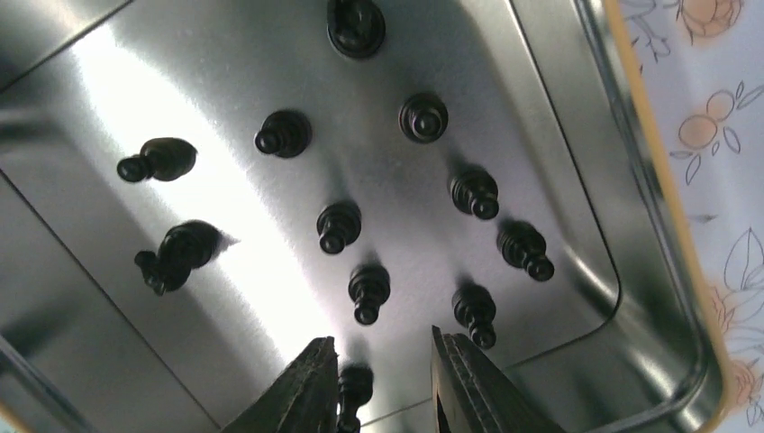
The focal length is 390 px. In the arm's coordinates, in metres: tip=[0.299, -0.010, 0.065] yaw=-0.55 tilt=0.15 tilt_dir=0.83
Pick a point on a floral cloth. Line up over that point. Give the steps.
Floral cloth: pixel (695, 36)
Where the gripper would land: (389, 267)
Offset right in the image ≈ 0.100 m
Offset up in the image ≈ 0.078 m
Image right, in the arm's axes = (cos(yaw), sin(yaw)) = (cos(-0.55), sin(-0.55)) = (0.853, -0.523)
Image up, in the arm's axes = (-sin(yaw), cos(yaw)) = (0.523, 0.853)
Move = offset right · image right + offset up · image up = 0.100 · (0.853, -0.523) + 0.078 · (0.523, 0.853) = (0.126, 0.014) m
Target = tip + move = (0.299, -0.010) + (0.126, 0.014) = (0.425, 0.004) m
Distance to move = √(0.126² + 0.014²) = 0.127 m
Lined up already (within 0.02 m)? 0.127 ≥ 0.02, so no
